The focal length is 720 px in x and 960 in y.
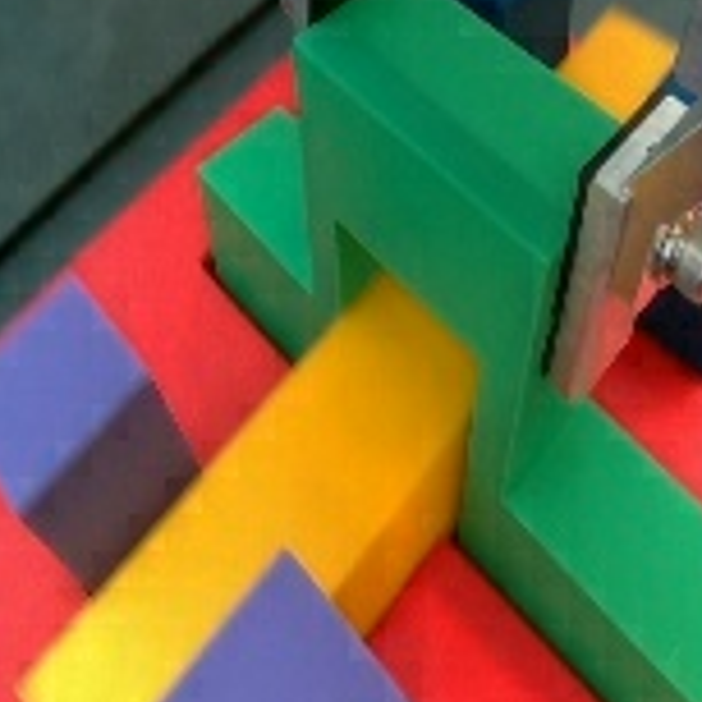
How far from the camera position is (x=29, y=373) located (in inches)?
5.65

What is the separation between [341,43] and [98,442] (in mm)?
72

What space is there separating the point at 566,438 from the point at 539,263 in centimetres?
6.2

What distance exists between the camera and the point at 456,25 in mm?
140

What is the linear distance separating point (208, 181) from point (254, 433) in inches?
2.75

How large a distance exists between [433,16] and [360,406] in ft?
0.207

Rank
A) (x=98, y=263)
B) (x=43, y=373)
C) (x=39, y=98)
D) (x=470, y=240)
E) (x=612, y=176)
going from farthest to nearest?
(x=39, y=98)
(x=98, y=263)
(x=43, y=373)
(x=470, y=240)
(x=612, y=176)

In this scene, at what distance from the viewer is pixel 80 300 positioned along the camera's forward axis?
14.9cm

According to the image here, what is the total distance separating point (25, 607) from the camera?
0.183 metres

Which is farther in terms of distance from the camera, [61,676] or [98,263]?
[98,263]

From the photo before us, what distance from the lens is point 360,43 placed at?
13.7 cm

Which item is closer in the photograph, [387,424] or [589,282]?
[589,282]

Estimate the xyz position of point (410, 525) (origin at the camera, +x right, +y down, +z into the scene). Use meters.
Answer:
(0.013, 0.029, 0.157)

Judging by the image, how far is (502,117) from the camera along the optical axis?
0.125 meters

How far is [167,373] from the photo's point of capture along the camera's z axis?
0.208 metres

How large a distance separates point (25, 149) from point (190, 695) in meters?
0.260

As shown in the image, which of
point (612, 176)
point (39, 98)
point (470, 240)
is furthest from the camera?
point (39, 98)

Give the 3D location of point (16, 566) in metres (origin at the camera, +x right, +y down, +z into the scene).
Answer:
(-0.085, 0.041, 0.189)

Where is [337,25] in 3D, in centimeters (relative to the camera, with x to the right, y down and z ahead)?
(-0.2, -4.7, 14.0)

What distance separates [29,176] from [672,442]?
0.891ft

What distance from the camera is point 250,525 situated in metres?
0.151

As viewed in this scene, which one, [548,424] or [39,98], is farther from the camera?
[39,98]

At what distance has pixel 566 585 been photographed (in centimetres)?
14.9
